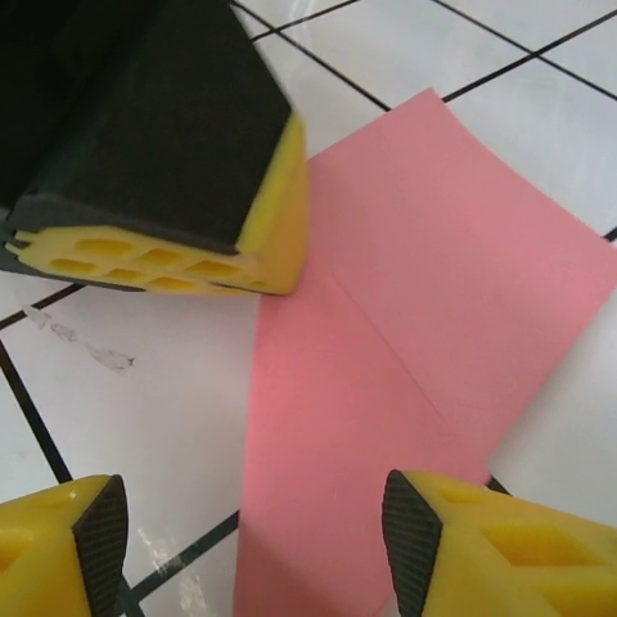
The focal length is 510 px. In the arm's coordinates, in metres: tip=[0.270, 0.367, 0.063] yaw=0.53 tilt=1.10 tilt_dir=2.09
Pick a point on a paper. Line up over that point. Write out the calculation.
Paper: at (453, 283)
Going straight down, the gripper lands at: (252, 555)
Offset right in the image ≈ 0.070 m
Offset up in the image ≈ 0.083 m
Image right, in the arm's axes = (cos(yaw), sin(yaw)) = (cos(0.53), sin(0.53)) = (0.863, 0.506)
Image up, in the arm's axes = (-sin(yaw), cos(yaw)) = (-0.506, 0.863)
Move = offset right · image right + offset up · image up = 0.070 · (0.863, 0.506) + 0.083 · (-0.506, 0.863) = (0.018, 0.107) m
New position = tip + move = (0.270, 0.367) + (0.018, 0.107) = (0.288, 0.474) m
Distance to move = √(0.018² + 0.107²) = 0.109 m
Lined up already (within 0.02 m)? 0.109 ≥ 0.02, so no
